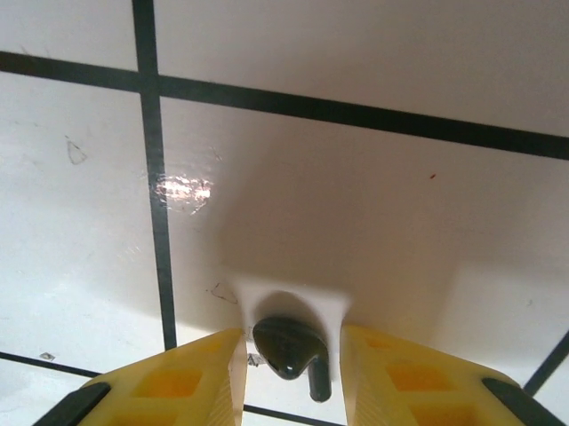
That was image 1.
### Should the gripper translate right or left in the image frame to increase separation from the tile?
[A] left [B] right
[B]

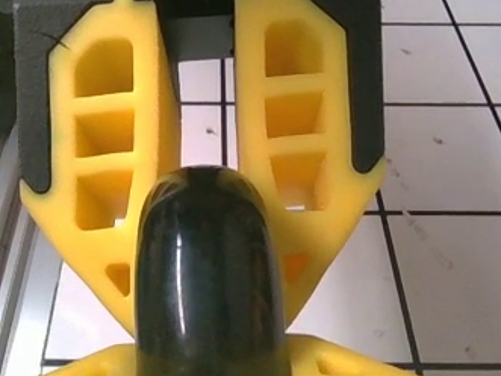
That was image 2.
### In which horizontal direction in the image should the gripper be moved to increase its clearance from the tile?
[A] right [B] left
[B]

